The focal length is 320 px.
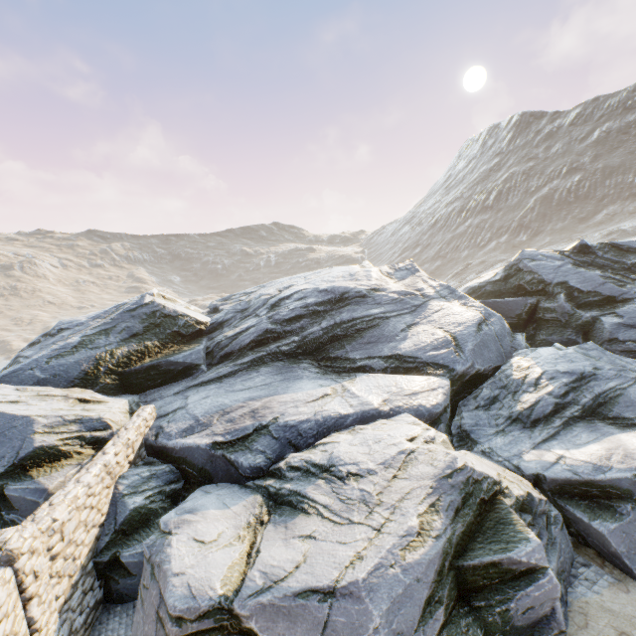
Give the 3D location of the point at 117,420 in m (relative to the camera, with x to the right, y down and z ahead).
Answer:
(-6.32, 3.25, 10.04)

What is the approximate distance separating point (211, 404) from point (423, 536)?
8.04 m

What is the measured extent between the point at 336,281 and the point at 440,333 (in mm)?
6724

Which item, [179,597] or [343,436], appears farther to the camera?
[343,436]

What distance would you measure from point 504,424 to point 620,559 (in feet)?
12.3

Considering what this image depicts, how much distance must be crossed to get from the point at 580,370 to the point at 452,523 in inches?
341

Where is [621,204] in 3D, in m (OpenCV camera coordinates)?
(57.79, -21.66, 60.53)

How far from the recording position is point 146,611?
5676mm

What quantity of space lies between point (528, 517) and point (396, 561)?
12.8 ft

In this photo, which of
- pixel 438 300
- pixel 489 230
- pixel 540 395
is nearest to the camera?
pixel 540 395

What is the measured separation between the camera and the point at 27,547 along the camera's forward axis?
5.26m

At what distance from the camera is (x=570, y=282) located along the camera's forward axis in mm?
15352

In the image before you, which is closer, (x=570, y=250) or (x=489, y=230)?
(x=570, y=250)

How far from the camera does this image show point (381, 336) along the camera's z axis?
44.1ft

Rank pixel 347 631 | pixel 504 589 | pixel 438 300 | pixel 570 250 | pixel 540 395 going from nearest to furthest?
pixel 347 631
pixel 504 589
pixel 540 395
pixel 438 300
pixel 570 250

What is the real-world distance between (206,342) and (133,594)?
10.0 m

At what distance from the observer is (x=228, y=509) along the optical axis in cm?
720

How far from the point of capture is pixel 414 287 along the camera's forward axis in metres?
16.3

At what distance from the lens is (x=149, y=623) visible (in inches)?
214

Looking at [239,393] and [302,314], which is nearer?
[239,393]

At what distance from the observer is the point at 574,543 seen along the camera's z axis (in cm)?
777

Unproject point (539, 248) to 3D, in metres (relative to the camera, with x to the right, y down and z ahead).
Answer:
(43.61, -13.62, 62.72)

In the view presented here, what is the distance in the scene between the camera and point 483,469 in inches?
243
